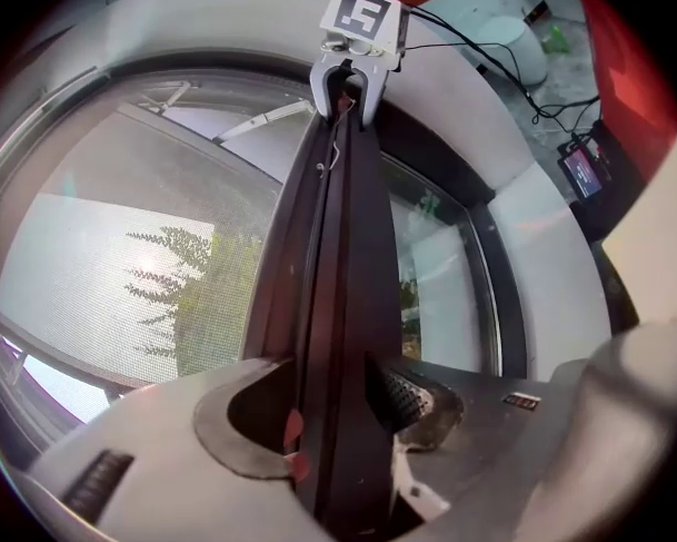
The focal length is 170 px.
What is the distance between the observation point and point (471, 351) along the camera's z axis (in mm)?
481

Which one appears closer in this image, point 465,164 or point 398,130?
point 398,130

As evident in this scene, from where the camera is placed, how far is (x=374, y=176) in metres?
0.179

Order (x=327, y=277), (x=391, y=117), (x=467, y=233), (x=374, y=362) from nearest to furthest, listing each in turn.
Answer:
(x=374, y=362)
(x=327, y=277)
(x=391, y=117)
(x=467, y=233)

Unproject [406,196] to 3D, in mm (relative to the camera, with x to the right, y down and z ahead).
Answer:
(255, -280, 580)

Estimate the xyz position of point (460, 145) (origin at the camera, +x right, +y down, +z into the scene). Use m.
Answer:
(0.382, -0.391, 0.385)

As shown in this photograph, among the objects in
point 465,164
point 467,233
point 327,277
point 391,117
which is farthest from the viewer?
point 467,233

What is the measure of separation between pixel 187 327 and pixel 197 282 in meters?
0.111

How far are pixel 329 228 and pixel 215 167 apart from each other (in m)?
0.564

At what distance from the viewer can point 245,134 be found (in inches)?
14.92

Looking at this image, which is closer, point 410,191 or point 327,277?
point 327,277

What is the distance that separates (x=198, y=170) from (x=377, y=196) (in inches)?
21.89

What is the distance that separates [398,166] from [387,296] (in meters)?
0.520

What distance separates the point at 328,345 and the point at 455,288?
0.674 meters

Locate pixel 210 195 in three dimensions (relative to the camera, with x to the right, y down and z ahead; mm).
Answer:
(-376, -223, 400)

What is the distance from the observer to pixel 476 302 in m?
0.517

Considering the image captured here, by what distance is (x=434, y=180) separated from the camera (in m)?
0.514

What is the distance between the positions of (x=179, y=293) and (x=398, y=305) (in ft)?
1.483

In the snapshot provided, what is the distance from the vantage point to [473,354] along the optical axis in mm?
474

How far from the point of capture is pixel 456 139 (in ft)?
1.225

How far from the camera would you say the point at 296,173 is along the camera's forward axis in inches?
5.34

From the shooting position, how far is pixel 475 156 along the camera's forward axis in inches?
15.95

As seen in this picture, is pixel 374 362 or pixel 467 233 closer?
pixel 374 362
